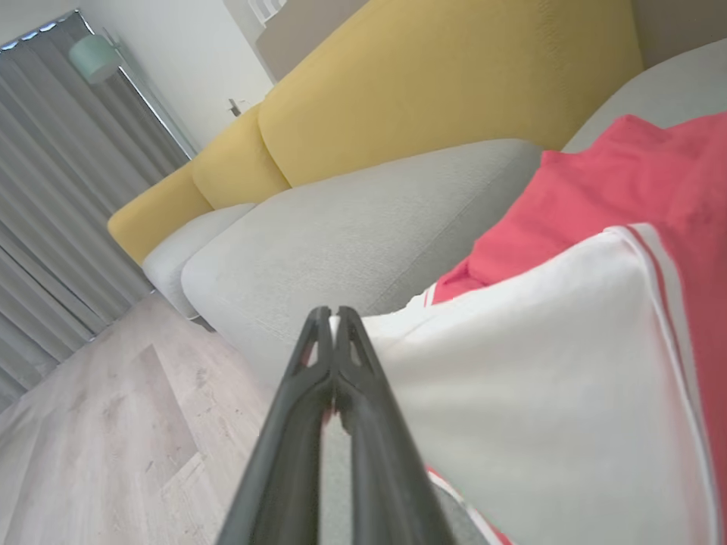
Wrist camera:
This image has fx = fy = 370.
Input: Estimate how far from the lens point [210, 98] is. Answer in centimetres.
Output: Maybe 215.2 cm.
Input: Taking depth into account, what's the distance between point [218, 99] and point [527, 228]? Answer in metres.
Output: approx 2.242 m
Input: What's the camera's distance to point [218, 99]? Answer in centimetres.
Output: 208.7 cm or so.
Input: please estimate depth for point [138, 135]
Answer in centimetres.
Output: It's about 292.5 cm away.
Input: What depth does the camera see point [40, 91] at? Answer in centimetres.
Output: Maybe 251.8 cm.
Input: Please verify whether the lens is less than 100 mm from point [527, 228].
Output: no
